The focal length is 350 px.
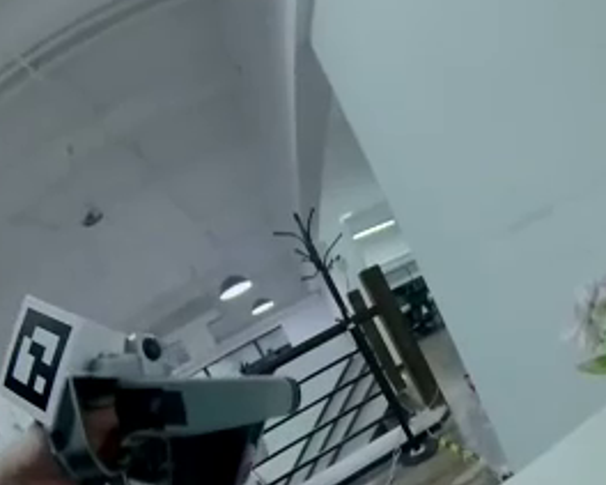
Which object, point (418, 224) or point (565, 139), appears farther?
point (418, 224)

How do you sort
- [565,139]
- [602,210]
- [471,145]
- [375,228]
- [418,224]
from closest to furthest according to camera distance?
1. [602,210]
2. [565,139]
3. [471,145]
4. [418,224]
5. [375,228]

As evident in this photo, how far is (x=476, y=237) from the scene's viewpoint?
2.733 ft

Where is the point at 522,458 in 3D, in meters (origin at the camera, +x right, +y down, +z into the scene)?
(0.772, 0.768, 0.916)

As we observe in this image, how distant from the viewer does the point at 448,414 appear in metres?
2.14

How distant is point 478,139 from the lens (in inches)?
27.64

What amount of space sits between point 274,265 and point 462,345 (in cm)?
464.9

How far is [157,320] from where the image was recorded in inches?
242.39

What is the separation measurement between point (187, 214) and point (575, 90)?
5.25m

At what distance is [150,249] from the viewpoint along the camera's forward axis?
5429 millimetres

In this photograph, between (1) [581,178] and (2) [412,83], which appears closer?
(1) [581,178]

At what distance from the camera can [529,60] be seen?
499 mm

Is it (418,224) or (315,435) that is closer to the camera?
(418,224)

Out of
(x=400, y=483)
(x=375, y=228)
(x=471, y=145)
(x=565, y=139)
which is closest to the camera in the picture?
(x=565, y=139)

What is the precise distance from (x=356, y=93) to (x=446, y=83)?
58.7 centimetres

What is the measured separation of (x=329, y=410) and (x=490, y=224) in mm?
2207

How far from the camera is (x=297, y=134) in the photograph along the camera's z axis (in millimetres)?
2332

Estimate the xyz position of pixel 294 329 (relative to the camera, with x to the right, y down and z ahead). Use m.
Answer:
(-0.164, 1.319, 5.498)

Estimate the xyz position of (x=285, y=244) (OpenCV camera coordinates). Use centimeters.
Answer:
(-26.1, 3.3, 567.8)

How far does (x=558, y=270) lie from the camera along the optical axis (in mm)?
545

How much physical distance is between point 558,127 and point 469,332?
78.0 centimetres

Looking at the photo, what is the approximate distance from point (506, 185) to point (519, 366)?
50.9 centimetres

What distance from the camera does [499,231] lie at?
72.0 centimetres
